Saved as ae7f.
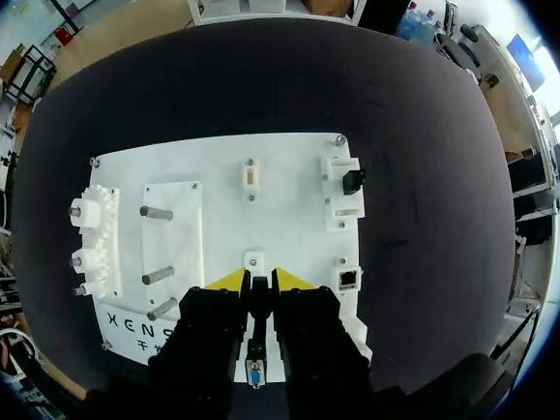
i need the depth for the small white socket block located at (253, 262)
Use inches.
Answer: 6.7
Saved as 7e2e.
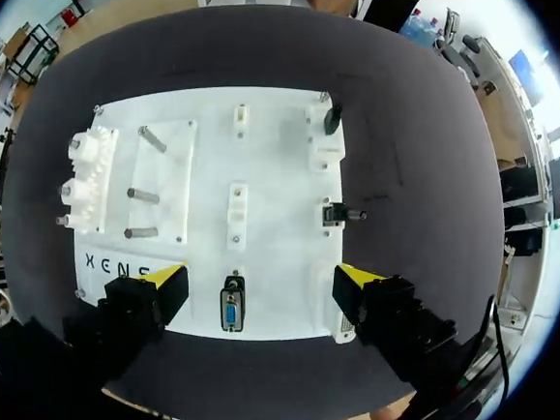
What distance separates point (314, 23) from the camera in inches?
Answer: 8.6
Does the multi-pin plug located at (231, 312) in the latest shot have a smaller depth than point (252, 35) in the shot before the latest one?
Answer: yes
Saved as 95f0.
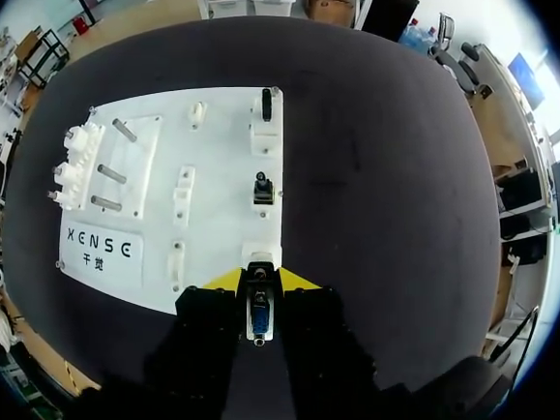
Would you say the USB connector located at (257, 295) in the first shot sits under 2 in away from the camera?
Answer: no
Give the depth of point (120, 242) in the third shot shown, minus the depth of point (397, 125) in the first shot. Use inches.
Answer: -1.4
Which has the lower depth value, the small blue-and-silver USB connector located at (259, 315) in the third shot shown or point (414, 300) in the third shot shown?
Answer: small blue-and-silver USB connector located at (259, 315) in the third shot shown
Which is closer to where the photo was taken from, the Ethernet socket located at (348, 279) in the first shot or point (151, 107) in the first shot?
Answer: Ethernet socket located at (348, 279) in the first shot
